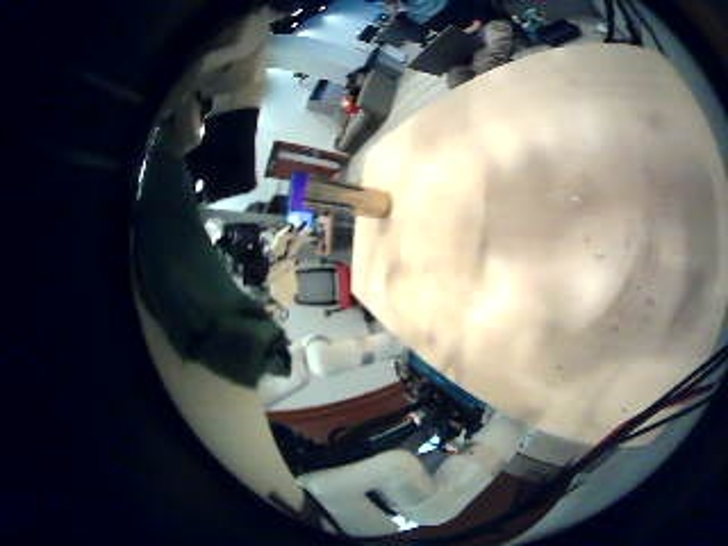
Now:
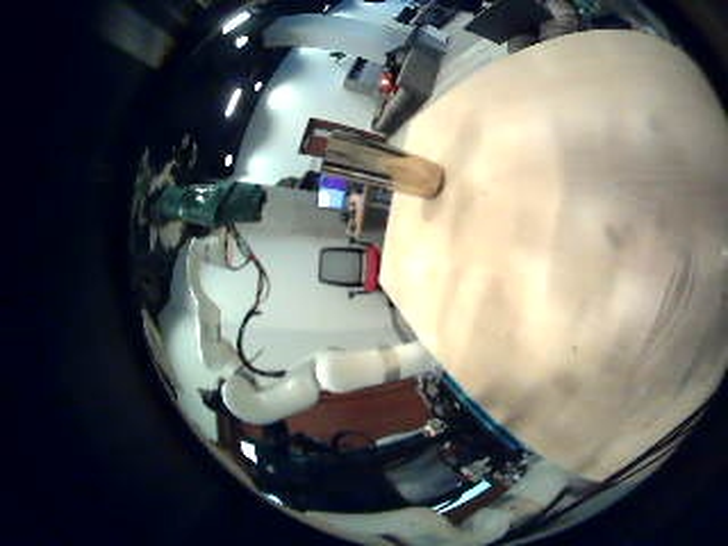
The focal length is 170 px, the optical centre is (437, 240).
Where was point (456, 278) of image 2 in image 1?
[403, 274]
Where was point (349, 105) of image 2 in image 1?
[312, 126]
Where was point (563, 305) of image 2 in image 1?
[460, 279]
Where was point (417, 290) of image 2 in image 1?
[380, 289]
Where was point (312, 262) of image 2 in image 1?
[291, 284]
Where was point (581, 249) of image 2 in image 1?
[465, 242]
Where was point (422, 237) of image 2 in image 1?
[380, 248]
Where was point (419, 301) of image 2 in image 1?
[383, 297]
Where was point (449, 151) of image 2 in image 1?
[395, 181]
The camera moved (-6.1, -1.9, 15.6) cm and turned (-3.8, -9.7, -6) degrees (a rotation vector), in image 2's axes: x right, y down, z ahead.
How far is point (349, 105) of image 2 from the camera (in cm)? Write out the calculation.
In image 1: (312, 126)
Lens distortion: too large to triangulate
Estimated depth ~ 269.4 cm
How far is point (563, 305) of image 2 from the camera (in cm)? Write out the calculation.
In image 1: (460, 279)
Lens distortion: too large to triangulate
Estimated depth ~ 17.6 cm
